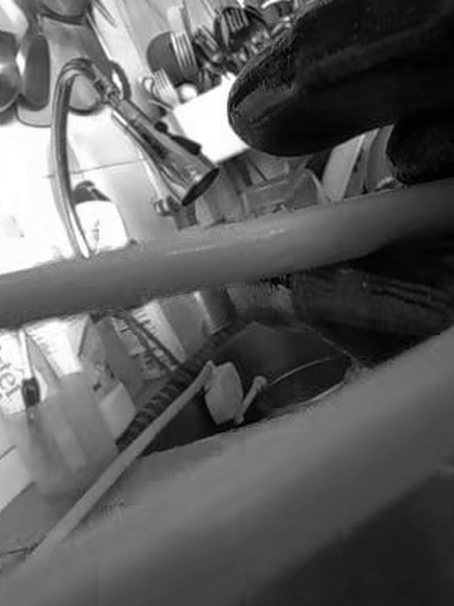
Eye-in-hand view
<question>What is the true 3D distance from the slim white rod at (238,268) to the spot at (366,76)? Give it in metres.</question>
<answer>around 0.025 meters</answer>
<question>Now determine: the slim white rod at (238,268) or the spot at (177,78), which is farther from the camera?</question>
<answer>the spot at (177,78)</answer>
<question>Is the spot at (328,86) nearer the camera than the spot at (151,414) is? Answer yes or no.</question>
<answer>yes</answer>
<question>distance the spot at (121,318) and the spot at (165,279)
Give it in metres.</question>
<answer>around 0.662 meters</answer>
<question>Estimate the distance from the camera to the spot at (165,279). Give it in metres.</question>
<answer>around 0.066 meters</answer>
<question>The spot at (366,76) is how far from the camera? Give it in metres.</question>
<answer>around 0.064 meters</answer>
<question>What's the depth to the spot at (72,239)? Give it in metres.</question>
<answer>around 0.716 meters</answer>
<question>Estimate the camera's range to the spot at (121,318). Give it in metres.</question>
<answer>around 0.718 meters</answer>
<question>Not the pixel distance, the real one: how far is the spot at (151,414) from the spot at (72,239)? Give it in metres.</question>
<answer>around 0.235 meters</answer>
